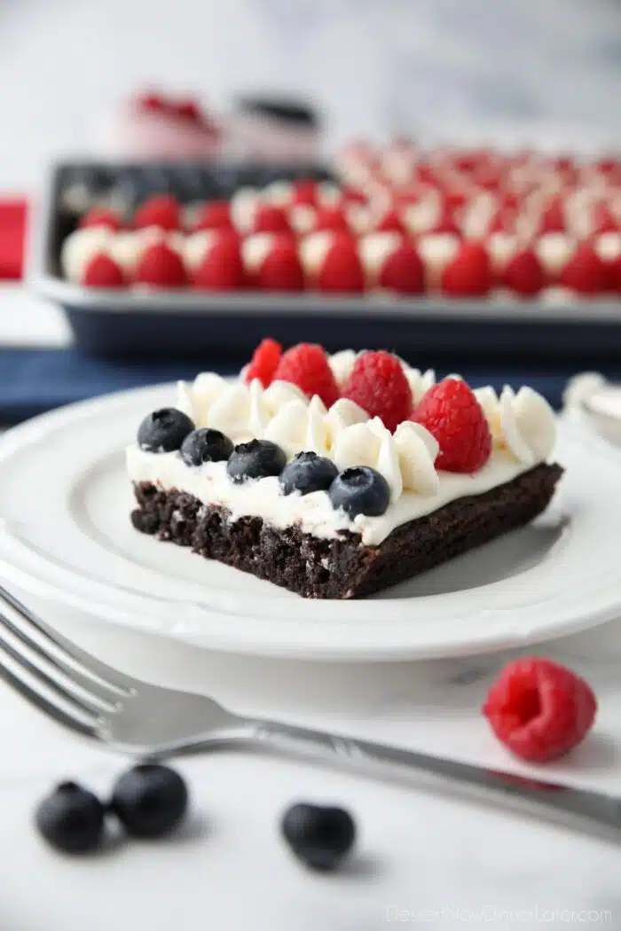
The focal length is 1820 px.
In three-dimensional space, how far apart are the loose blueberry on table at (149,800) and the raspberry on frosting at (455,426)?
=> 12.8 cm
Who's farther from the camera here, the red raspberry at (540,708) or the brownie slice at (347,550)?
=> The brownie slice
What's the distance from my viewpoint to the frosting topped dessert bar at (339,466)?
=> 37.9 cm
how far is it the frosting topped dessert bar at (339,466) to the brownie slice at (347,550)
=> 2.0 cm
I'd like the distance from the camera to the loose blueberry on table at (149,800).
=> 29.5 cm
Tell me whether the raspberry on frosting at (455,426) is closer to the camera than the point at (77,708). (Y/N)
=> N
